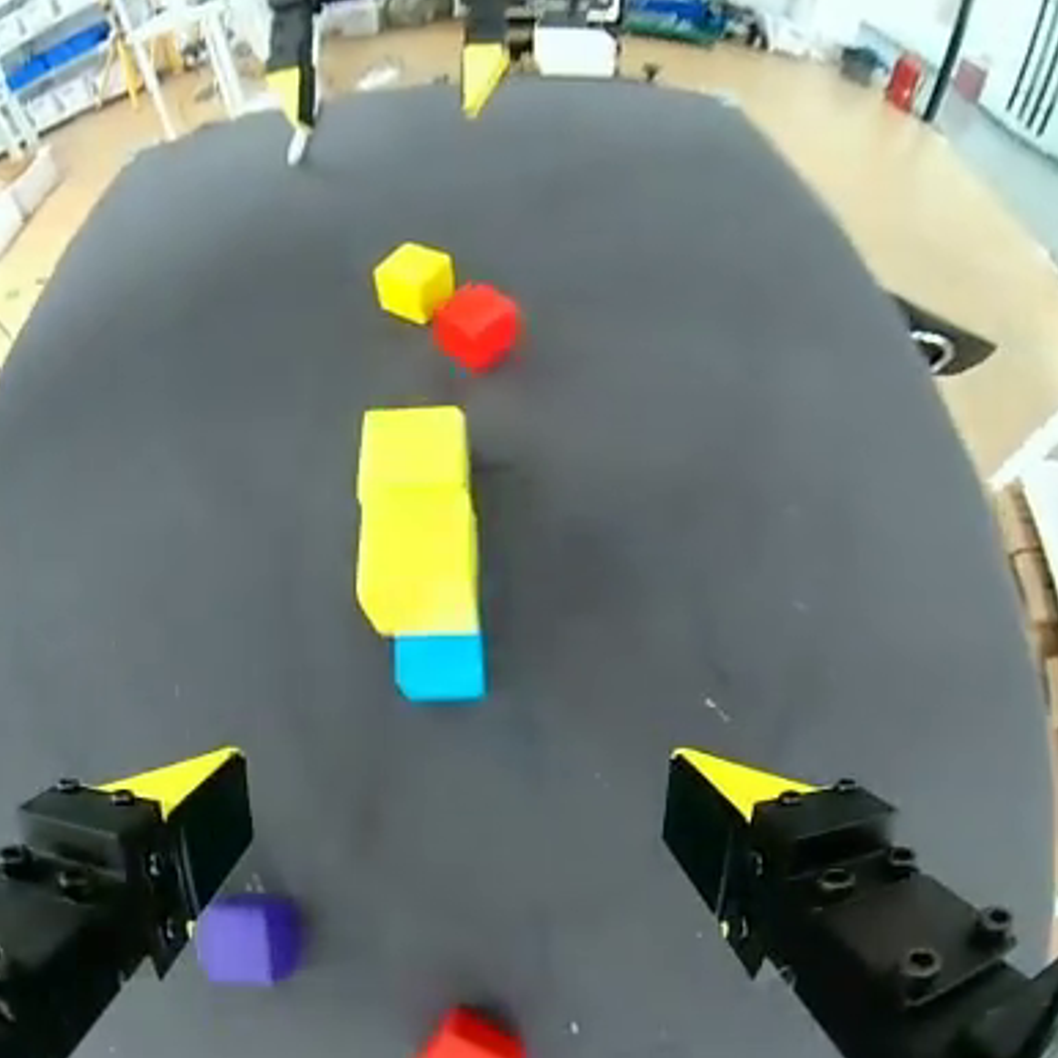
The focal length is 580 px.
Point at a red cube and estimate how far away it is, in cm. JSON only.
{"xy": [475, 327], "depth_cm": 26.5}
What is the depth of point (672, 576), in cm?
23.9
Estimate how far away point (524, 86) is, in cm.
44.7
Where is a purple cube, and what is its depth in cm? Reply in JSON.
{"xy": [250, 933], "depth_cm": 16.0}
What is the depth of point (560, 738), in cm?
21.5
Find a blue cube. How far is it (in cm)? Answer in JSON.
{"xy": [439, 670], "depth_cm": 20.0}
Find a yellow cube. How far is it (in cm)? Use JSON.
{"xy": [415, 280], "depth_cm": 28.0}
